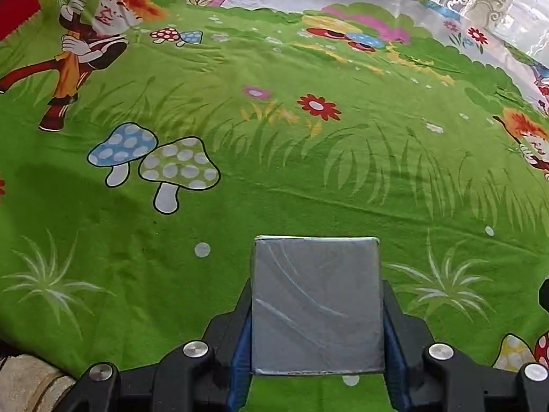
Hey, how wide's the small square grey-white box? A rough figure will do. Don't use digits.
Four centimetres
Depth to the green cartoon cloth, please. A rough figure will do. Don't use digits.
Twenty-seven centimetres
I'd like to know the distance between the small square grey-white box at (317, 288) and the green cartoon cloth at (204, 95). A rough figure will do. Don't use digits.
Twenty-three centimetres
